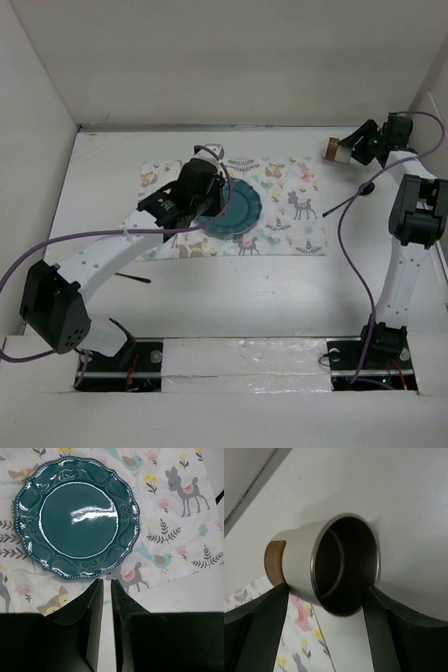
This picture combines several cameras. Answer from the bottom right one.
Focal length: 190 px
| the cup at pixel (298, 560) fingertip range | 3 cm |
